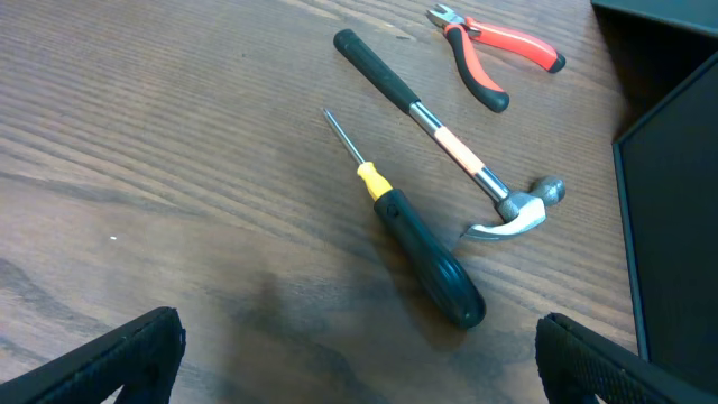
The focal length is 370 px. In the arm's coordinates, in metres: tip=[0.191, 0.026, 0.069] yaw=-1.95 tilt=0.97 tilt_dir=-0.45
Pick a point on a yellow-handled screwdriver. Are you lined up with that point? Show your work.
Yellow-handled screwdriver: pixel (444, 279)
Spot straight below the gripper: (341, 362)
Offset right in the picture ≈ 0.046 m
Offset up in the picture ≈ 0.035 m
Picture right, in the arm's axes = (cos(yaw), sin(yaw)) = (cos(-1.95), sin(-1.95)) = (-0.370, -0.929)
Picture up, in the arm's axes = (-sin(yaw), cos(yaw)) = (0.929, -0.370)
Move = offset right * picture right + offset up * picture up = 0.046 * (-0.370, -0.929) + 0.035 * (0.929, -0.370) = (0.015, -0.056) m
Goal = tip + move = (0.191, 0.026) + (0.015, -0.056) = (0.206, -0.030) m
Length of the move = sqrt(0.015^2 + (-0.056)^2) = 0.058 m
Lined up (within 0.02 m)? 0.058 >= 0.02, so no
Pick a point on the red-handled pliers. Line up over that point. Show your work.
Red-handled pliers: pixel (462, 28)
Spot straight below the gripper: (341, 362)
Offset right in the picture ≈ 0.082 m
Offset up in the picture ≈ 0.227 m
Picture right, in the arm's axes = (cos(yaw), sin(yaw)) = (cos(-1.95), sin(-1.95)) = (-0.370, -0.929)
Picture up, in the arm's axes = (-sin(yaw), cos(yaw)) = (0.929, -0.370)
Move = offset right * picture right + offset up * picture up = 0.082 * (-0.370, -0.929) + 0.227 * (0.929, -0.370) = (0.181, -0.160) m
Goal = tip + move = (0.191, 0.026) + (0.181, -0.160) = (0.372, -0.134) m
Length of the move = sqrt(0.181^2 + (-0.160)^2) = 0.242 m
Lined up before moving (within 0.02 m)? 0.242 >= 0.02, so no
